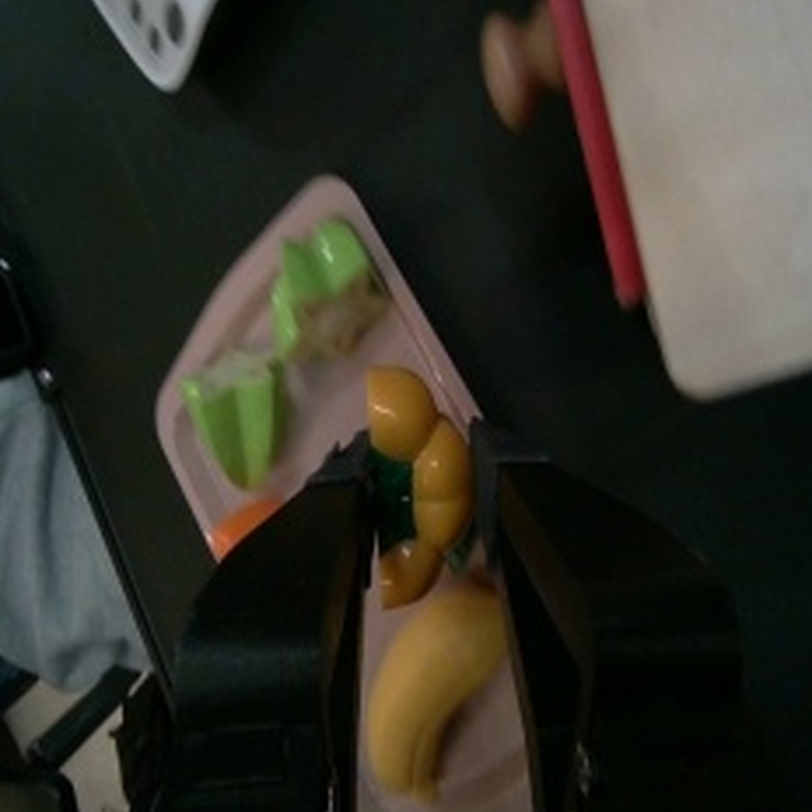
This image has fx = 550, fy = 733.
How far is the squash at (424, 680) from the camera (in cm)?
22.2
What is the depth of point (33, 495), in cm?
53.5
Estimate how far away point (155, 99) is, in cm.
29.5
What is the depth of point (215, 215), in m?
0.28
